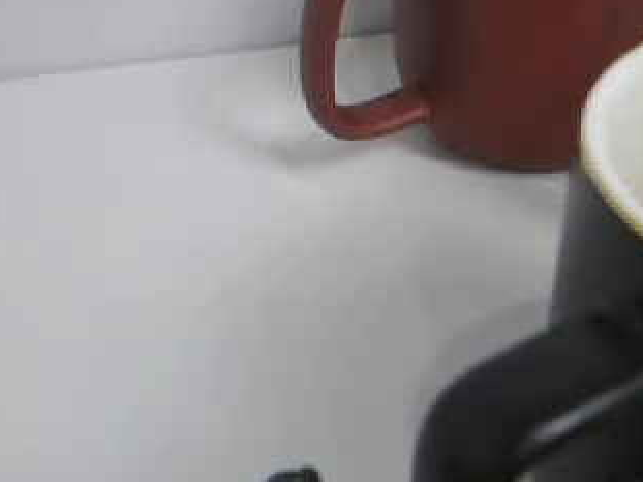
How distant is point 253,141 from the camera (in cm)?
31.0

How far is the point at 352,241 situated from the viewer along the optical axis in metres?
0.263

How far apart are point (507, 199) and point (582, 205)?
134 millimetres

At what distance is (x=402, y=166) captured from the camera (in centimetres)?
29.1

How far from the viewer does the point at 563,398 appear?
117mm

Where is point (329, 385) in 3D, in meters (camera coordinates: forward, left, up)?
(0.220, -0.002, -0.031)

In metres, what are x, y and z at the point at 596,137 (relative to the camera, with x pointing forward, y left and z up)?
(0.139, -0.038, 0.014)

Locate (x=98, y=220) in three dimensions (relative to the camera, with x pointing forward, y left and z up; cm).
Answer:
(28.3, 5.9, 0.5)

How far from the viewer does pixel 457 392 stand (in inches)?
4.91

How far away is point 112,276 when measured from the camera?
26.1cm

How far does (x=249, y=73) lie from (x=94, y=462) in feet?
0.564

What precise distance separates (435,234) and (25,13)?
17.0 centimetres

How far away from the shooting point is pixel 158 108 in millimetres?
332

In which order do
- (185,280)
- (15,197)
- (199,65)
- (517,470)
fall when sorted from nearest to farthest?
(517,470)
(185,280)
(15,197)
(199,65)

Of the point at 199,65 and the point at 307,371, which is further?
the point at 199,65

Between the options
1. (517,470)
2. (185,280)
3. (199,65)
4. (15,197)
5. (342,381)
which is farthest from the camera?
(199,65)

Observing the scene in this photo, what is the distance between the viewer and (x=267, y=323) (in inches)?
9.42

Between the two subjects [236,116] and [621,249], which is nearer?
[621,249]

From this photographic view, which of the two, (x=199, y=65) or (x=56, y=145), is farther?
(x=199, y=65)

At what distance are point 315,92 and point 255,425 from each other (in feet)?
0.314

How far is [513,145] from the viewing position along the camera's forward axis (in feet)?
0.903

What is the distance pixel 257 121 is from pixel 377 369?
0.399 feet

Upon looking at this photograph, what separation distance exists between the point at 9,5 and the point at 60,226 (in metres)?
0.104
